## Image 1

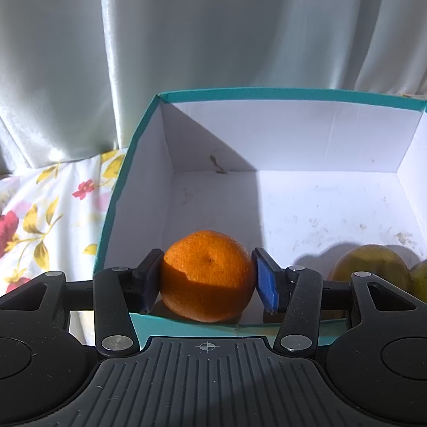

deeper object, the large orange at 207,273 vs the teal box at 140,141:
teal box
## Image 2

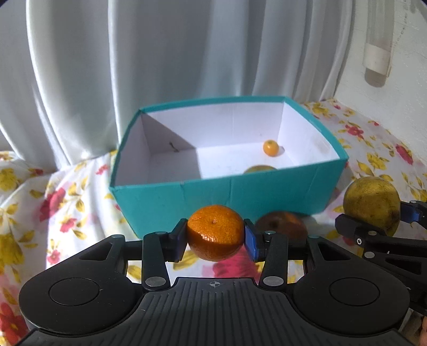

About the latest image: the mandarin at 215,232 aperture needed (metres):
0.04
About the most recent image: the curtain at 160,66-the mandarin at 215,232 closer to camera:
mandarin
